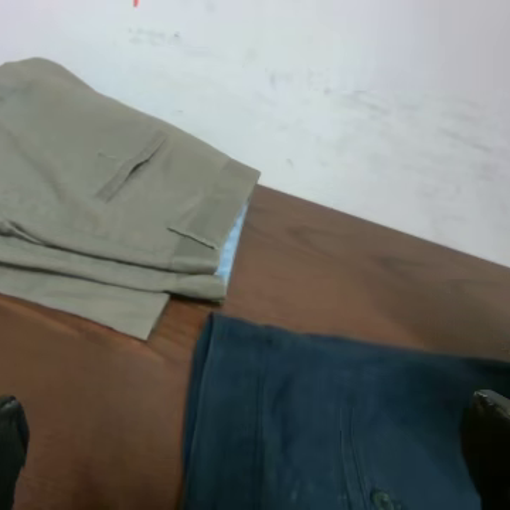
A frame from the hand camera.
Which way is the black garment at pixel [322, 412], left or right of the gripper jaws?
Answer:
Right, no doubt.
Along the gripper's pointing direction, would the black garment at pixel [322, 412] lie beyond a 0.4 m advance?
Answer:
no
